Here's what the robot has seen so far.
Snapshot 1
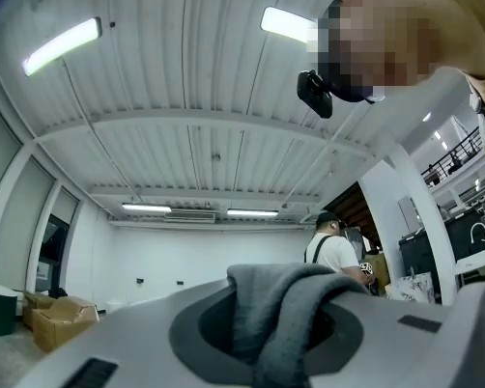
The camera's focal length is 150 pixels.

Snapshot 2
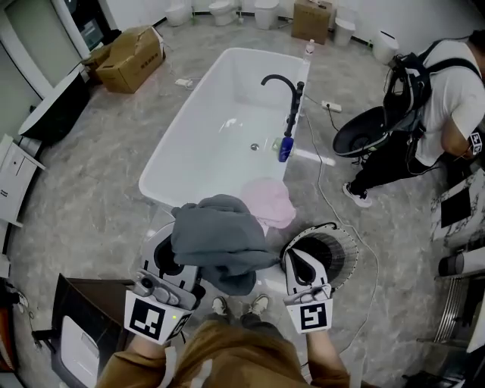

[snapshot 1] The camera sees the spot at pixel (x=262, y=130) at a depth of 1.6 m.
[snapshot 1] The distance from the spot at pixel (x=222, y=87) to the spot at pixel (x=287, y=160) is 1.4 m.
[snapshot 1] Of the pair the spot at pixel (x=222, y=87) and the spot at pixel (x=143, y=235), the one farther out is the spot at pixel (x=143, y=235).
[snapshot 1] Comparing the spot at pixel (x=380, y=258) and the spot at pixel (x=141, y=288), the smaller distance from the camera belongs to the spot at pixel (x=380, y=258).
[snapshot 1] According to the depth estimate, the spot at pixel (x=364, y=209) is 2.8 m from the camera.
